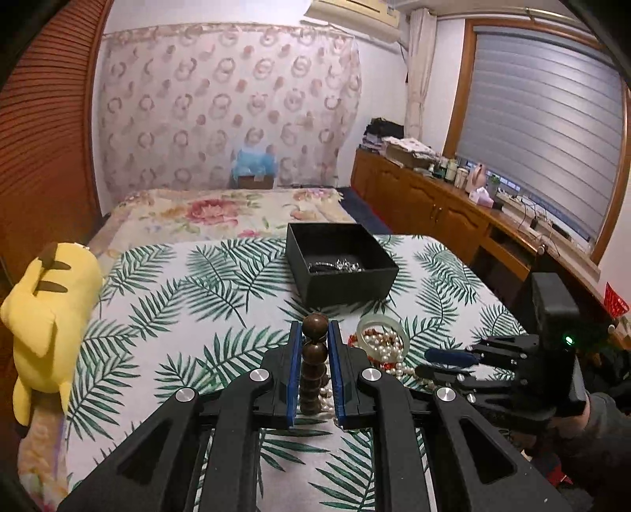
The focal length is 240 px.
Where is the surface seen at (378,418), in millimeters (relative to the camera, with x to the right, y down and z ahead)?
(19, 45, 60)

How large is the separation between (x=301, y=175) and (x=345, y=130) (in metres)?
0.61

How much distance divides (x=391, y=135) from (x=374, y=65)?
77.0 centimetres

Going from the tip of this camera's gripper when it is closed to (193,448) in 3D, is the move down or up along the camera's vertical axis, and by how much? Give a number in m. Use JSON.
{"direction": "down", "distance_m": 0.018}

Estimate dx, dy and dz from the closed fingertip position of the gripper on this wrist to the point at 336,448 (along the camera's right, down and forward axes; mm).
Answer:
(19, 126, 42)

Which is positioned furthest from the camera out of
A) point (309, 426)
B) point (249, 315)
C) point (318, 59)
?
point (318, 59)

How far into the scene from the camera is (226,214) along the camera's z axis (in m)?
1.11

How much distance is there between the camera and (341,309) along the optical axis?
12.50 inches

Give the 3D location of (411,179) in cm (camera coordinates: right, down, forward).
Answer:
(71.2, -66.4, 161.9)

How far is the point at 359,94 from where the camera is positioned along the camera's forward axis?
1809 millimetres

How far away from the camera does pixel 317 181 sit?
2.20m

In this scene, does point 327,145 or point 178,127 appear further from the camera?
point 327,145

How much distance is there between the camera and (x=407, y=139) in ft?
5.71

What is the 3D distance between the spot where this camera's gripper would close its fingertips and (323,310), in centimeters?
18.2

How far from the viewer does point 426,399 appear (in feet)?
0.23

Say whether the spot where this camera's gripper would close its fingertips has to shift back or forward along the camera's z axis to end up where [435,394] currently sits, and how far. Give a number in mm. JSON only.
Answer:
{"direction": "back", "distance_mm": 66}

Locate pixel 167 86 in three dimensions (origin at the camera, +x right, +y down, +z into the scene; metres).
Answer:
(-1.164, -1.432, 1.228)

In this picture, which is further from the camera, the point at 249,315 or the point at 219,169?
the point at 219,169

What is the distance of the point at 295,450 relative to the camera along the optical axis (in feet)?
0.54

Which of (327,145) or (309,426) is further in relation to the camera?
(327,145)

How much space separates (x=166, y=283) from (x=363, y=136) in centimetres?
235.3

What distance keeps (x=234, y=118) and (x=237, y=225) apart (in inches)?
49.25

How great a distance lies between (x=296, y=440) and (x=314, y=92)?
2.27 meters

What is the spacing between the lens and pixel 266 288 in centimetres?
32.9

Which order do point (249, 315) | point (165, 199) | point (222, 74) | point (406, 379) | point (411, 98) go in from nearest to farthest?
point (406, 379) → point (249, 315) → point (165, 199) → point (222, 74) → point (411, 98)

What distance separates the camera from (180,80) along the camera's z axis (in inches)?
49.08

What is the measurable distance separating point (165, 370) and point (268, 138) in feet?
6.85
